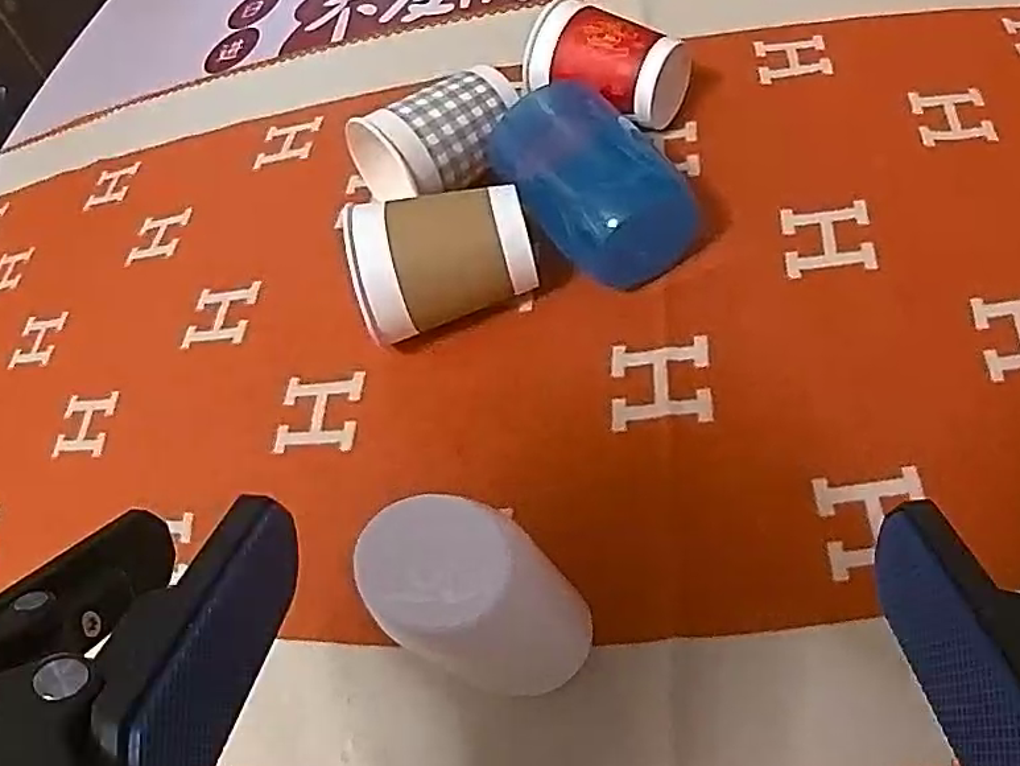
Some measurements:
<question>Which piece, left or right, would the plain white cup at (x=444, y=569) land in if the picture were sliced top to bottom at a point between the plain white cup at (x=444, y=569) and the blue cup at (x=598, y=188)?</question>
<answer>left</answer>
<question>Tracing a straight line with your finger from the blue cup at (x=598, y=188) toward the plain white cup at (x=444, y=569), do you move left or right?</question>
<answer>left</answer>
